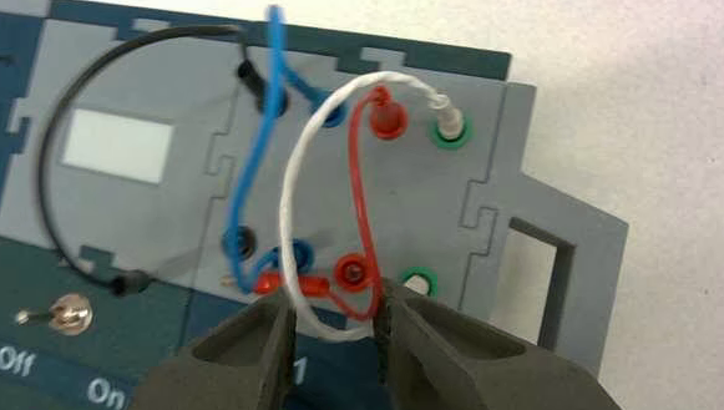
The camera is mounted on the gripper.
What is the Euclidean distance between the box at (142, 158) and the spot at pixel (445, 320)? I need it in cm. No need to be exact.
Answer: Approx. 15 centimetres
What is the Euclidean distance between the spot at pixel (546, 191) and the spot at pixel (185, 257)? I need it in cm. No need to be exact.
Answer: Approx. 14 centimetres
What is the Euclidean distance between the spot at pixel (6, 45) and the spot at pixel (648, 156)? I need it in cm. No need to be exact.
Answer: Approx. 30 centimetres
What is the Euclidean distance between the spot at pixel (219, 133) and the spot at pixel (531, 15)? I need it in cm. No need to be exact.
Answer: Approx. 17 centimetres
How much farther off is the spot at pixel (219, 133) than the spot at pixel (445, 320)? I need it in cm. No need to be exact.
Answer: Approx. 10 centimetres
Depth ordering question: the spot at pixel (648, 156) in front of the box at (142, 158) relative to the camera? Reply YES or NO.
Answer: NO
